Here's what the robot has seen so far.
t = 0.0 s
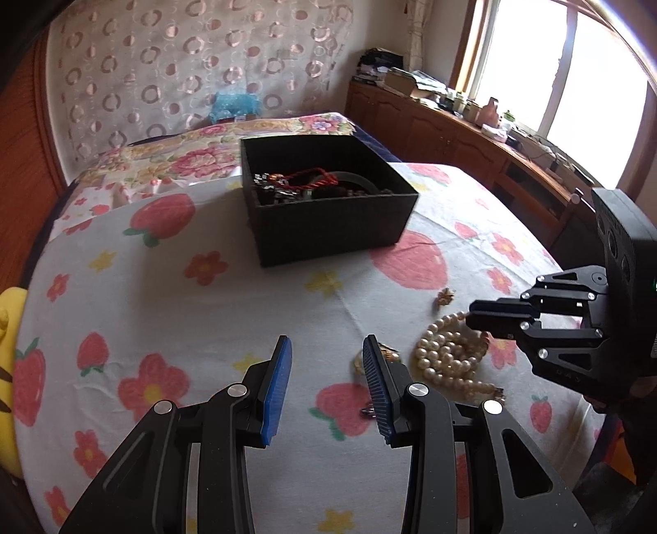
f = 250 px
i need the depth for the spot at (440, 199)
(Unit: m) ~0.303 meters
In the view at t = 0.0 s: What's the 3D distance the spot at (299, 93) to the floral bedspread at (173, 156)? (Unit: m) ~1.296 meters
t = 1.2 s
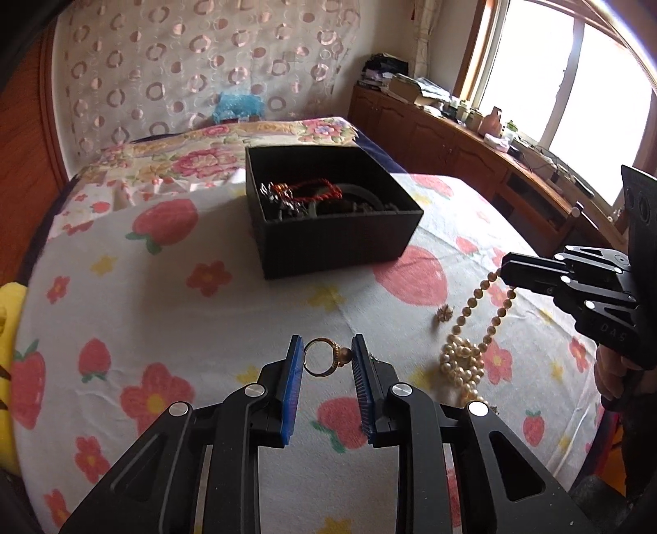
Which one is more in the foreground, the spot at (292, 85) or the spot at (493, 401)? The spot at (493, 401)
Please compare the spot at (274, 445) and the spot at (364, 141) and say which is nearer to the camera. The spot at (274, 445)
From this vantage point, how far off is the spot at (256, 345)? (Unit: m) ~0.156 meters
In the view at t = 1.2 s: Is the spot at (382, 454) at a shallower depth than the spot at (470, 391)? Yes
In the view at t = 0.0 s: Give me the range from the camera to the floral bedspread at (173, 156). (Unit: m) ~0.852 meters
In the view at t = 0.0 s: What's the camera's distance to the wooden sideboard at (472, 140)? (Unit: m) ~1.051 meters
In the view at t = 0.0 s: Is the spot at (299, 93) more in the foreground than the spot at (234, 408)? No
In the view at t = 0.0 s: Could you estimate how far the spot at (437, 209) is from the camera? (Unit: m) ~0.285 meters
